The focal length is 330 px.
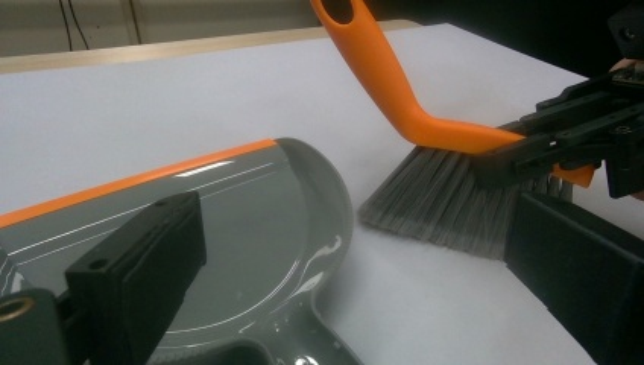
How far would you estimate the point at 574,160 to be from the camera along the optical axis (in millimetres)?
172

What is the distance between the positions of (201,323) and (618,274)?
0.513 ft

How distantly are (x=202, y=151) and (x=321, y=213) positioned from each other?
107 millimetres

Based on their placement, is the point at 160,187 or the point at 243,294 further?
the point at 160,187

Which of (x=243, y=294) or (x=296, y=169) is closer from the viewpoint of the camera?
(x=243, y=294)

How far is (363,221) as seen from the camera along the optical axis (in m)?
0.223

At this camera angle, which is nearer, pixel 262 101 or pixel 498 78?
pixel 262 101

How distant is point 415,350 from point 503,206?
0.120 meters

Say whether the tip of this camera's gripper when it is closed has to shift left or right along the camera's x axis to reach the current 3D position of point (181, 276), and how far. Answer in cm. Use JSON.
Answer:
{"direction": "left", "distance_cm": 4.2}

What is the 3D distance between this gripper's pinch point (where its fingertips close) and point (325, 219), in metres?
0.106

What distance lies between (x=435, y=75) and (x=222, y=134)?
0.309 metres

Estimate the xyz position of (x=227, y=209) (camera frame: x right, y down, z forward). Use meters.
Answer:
(-0.061, 0.017, 0.211)

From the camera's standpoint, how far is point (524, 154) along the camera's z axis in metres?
0.178

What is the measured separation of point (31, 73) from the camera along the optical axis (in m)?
0.302

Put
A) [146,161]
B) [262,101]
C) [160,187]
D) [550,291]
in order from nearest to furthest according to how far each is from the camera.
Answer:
[550,291] < [160,187] < [146,161] < [262,101]

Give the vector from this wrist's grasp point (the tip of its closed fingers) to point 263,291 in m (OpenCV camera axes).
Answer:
(-0.041, 0.050, 0.061)

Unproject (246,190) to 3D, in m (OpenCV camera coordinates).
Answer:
(-0.051, 0.006, 0.225)

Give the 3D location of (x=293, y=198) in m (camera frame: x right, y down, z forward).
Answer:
(-0.020, 0.011, 0.228)

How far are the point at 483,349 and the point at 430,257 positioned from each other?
2.24 inches

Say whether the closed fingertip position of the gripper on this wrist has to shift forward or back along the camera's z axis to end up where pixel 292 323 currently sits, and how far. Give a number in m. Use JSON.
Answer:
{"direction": "forward", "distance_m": 0.045}

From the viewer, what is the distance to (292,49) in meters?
0.440

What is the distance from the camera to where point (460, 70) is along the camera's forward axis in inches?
18.57

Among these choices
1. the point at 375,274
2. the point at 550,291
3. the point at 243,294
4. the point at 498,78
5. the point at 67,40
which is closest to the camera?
the point at 550,291

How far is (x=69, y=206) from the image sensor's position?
0.190 metres

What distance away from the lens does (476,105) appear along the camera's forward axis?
387 mm

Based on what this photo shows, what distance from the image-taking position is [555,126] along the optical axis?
0.200 metres
